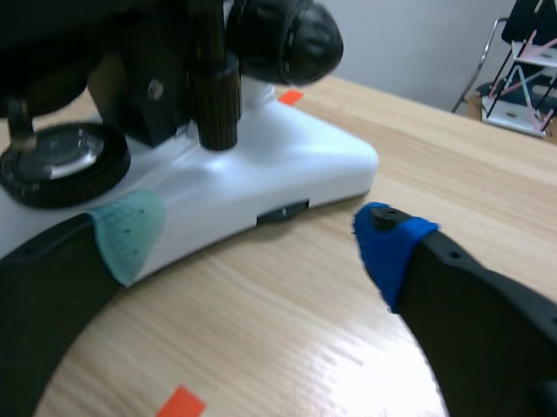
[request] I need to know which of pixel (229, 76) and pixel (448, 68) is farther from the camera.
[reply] That's pixel (448, 68).
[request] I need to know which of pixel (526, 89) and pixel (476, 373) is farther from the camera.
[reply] That's pixel (526, 89).
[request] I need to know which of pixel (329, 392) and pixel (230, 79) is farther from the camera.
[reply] That's pixel (329, 392).
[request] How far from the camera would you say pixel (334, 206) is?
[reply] Close to 284 mm.
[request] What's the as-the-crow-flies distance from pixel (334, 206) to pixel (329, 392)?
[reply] That's roughly 143 mm.
